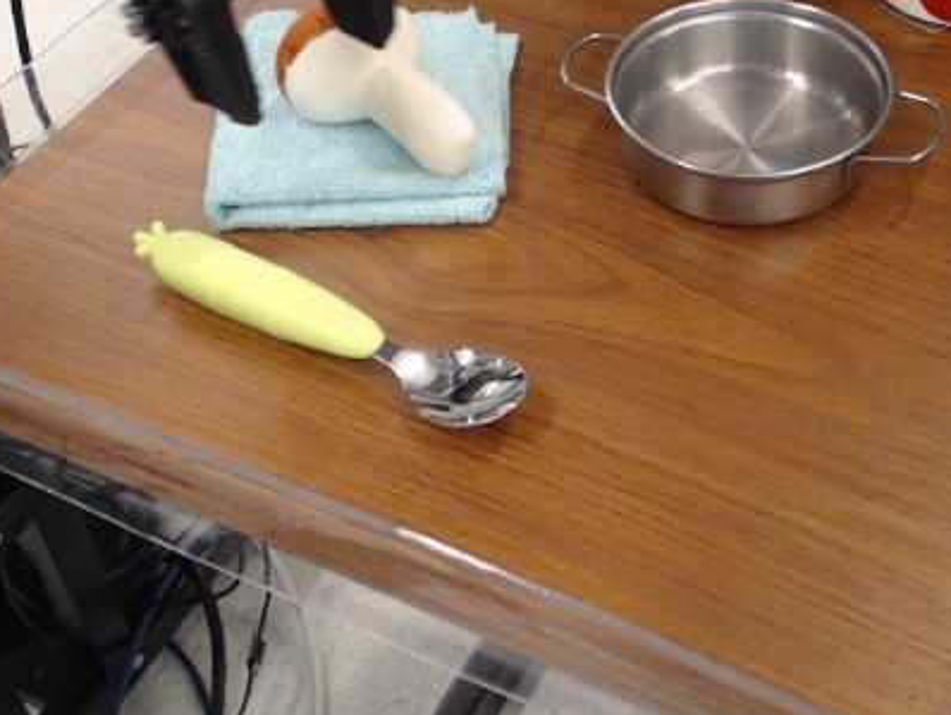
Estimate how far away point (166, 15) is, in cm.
42.2
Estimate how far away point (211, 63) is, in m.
0.43
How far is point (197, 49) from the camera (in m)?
0.42
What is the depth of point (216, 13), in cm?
42.3
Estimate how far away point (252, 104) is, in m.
0.45
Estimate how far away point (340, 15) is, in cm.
49.1
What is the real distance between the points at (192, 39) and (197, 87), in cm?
3.6
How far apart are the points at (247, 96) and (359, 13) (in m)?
0.06
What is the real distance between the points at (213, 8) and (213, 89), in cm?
2.7
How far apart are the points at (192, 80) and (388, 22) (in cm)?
6.7
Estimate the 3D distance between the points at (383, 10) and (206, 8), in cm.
7.1
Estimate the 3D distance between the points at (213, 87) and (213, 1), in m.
0.03
